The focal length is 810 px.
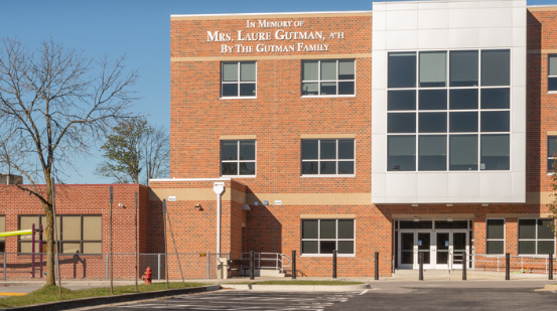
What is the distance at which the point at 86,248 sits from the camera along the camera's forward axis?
3693cm

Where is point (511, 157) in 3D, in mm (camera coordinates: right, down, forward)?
(10603, 88, 36511)

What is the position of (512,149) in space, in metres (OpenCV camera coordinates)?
(10.66, -0.28, 36.55)

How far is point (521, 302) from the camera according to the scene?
21374 mm

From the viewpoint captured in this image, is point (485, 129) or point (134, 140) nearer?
point (485, 129)

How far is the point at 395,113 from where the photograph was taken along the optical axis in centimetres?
3784

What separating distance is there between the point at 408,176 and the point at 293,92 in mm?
7007

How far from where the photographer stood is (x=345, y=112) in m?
39.1

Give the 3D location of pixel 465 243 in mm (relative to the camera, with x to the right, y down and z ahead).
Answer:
(9042, 4228, 38682)

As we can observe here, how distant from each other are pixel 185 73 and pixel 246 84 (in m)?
3.05

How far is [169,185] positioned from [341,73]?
990 cm

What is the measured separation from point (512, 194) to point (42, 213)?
21.4 meters

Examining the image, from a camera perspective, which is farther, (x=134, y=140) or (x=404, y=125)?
(x=134, y=140)

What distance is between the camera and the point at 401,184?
123 feet

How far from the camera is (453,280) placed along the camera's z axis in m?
33.1

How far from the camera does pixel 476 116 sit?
37.1m

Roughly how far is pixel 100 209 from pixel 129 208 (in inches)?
59.1

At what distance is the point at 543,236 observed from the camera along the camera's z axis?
37354 mm

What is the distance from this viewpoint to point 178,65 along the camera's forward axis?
40.4 metres

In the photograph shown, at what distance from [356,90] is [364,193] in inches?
198
